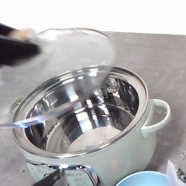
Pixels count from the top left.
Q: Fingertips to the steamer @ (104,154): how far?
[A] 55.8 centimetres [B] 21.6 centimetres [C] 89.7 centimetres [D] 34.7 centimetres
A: [B] 21.6 centimetres
